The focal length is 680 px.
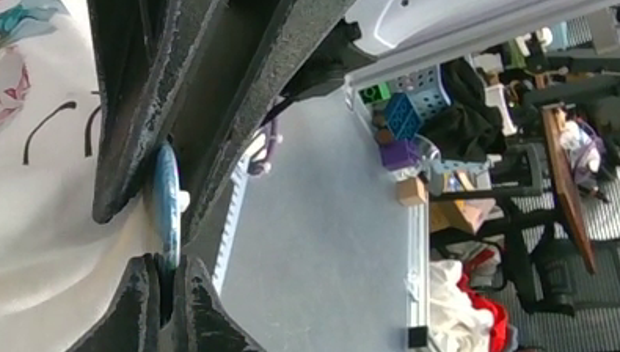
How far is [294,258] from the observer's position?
65.9cm

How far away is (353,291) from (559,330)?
12.511 feet

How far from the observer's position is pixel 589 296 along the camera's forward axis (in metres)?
4.126

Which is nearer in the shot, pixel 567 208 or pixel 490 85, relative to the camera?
pixel 490 85

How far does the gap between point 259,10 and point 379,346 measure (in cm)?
70.0

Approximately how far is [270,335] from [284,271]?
73mm

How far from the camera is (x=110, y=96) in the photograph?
15.1 centimetres

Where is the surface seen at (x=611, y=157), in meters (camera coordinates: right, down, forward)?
(1.691, -0.103, 4.279)

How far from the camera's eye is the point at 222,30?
0.148m

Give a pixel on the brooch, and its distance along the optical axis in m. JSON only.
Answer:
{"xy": [165, 208], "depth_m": 0.141}

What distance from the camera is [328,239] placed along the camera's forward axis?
2.446ft

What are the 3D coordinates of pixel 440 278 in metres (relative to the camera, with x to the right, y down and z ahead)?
(0.219, 0.180, 1.245)

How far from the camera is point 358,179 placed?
2.898ft

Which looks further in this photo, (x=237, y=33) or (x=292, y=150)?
(x=292, y=150)

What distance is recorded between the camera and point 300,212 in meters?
0.701

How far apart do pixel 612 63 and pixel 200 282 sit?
126.8 cm

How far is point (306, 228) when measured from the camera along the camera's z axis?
0.701 metres

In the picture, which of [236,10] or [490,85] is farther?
[490,85]
